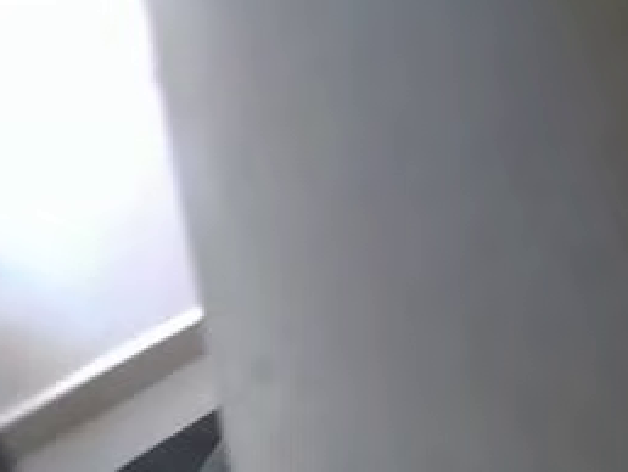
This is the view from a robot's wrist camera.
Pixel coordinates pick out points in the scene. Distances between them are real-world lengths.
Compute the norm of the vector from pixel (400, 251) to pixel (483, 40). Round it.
It comes to 0.01 m.
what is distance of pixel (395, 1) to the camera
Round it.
Roughly 0.04 m.
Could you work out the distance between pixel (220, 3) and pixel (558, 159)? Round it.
approx 0.02 m
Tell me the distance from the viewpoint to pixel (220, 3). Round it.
Looks like 0.05 m.
